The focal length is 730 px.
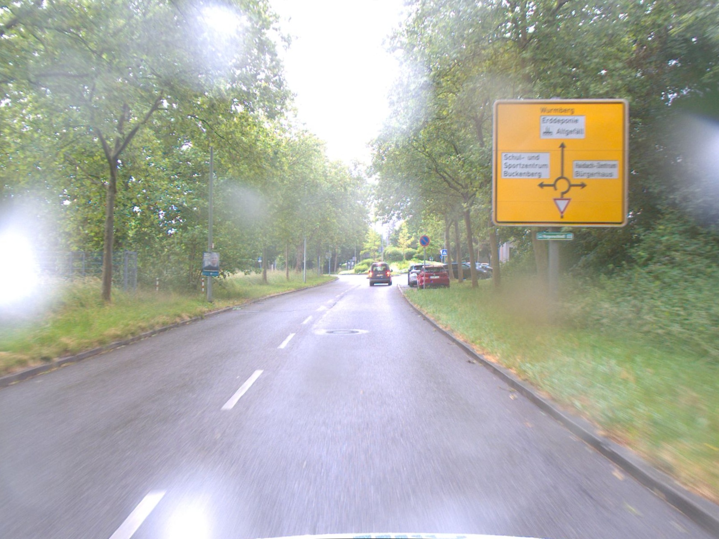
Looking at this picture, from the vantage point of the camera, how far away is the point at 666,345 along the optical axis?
10825mm

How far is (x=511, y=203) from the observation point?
15070 mm

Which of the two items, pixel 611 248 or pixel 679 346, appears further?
pixel 611 248

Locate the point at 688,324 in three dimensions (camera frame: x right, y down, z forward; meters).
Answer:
(4.97, 0.80, 10.87)

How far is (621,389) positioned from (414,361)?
4.85 m

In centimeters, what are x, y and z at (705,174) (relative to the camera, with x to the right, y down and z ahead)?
(889, -232, 1849)

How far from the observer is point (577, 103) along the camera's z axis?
15018mm

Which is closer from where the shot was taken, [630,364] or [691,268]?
[630,364]

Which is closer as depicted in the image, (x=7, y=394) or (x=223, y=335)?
(x=7, y=394)

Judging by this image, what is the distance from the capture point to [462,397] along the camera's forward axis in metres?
8.53

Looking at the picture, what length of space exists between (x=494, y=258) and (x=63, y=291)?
46.2ft

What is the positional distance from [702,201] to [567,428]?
12.9 meters

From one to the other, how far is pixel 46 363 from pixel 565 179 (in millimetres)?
10396

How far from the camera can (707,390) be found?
24.3 feet

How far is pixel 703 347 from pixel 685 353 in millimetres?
254

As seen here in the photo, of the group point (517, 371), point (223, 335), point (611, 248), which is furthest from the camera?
point (611, 248)

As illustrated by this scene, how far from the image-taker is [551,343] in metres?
11.3

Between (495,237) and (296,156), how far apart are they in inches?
1563

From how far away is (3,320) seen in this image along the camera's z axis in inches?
631

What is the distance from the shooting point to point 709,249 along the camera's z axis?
666 inches

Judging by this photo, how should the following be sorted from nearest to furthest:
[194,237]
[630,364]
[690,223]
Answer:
[630,364] < [690,223] < [194,237]

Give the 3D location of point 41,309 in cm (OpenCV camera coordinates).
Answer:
(-808, 97, 1861)

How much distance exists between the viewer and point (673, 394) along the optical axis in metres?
7.35
